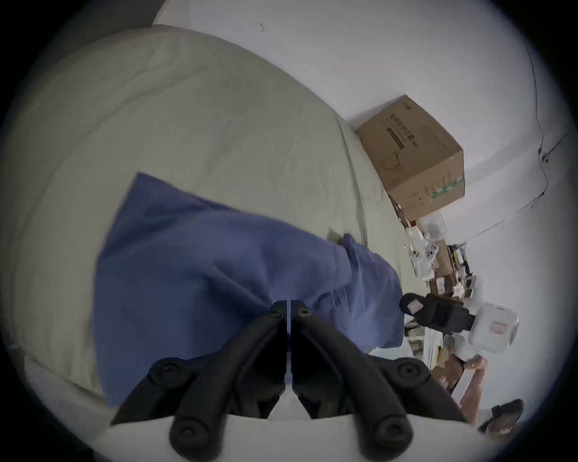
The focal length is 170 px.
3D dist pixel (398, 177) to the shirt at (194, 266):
0.95 m.
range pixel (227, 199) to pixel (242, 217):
0.03 m.
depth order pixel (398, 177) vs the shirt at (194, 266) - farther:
Pixel (398, 177).
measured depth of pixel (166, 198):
0.12 m.
